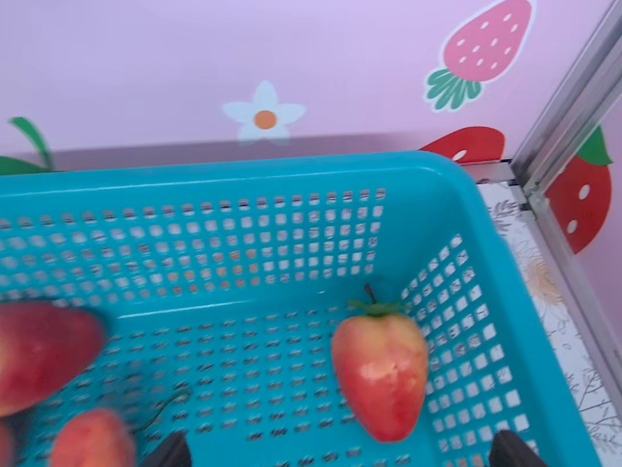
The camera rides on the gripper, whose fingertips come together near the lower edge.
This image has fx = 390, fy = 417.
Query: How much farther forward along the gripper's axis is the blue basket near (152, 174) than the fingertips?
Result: The blue basket near (152, 174) is 14.6 cm ahead.
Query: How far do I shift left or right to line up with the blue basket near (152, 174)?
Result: Maybe 10.2 cm to the left.
